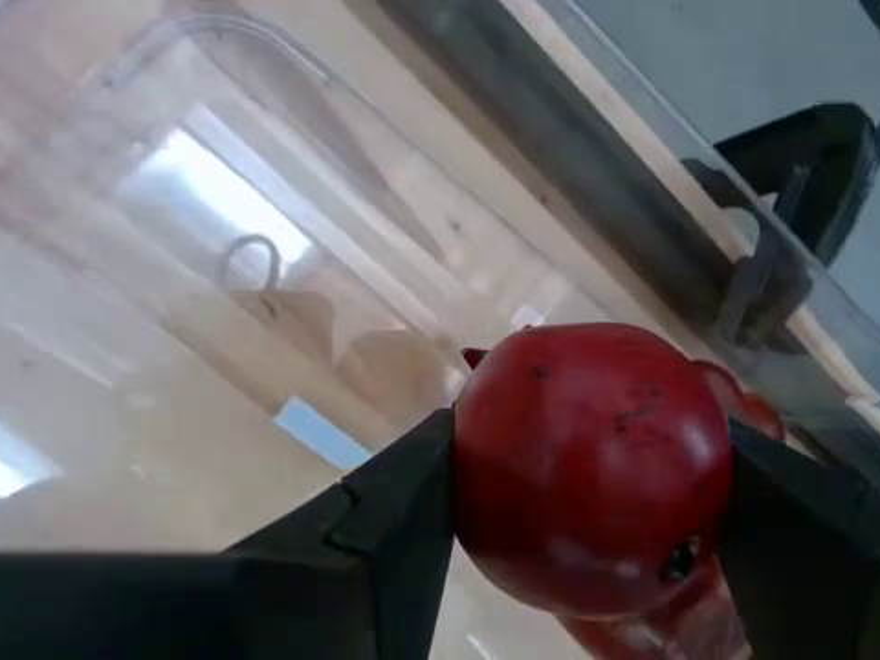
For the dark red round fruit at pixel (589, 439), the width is 0.040 metres.
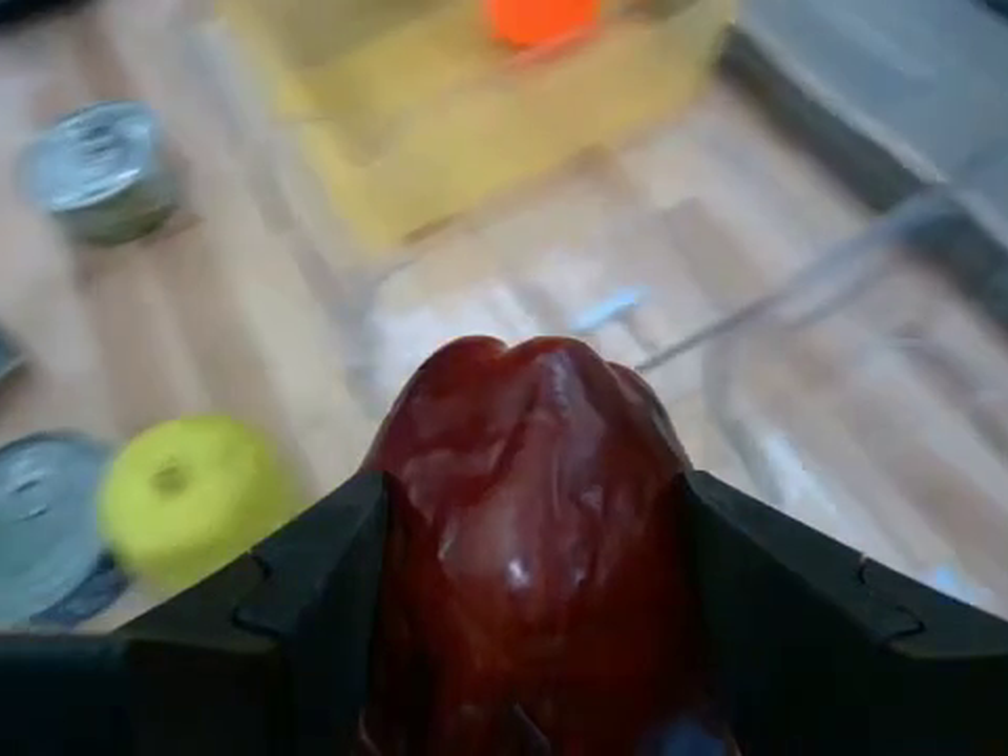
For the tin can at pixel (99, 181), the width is 0.077 metres.
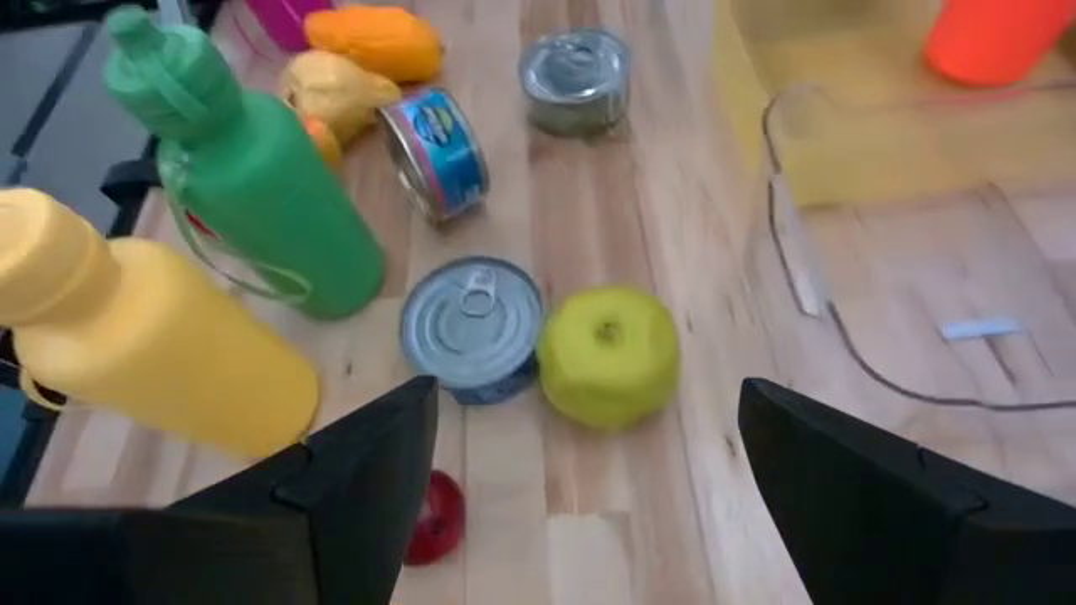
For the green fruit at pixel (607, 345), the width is 0.069 metres.
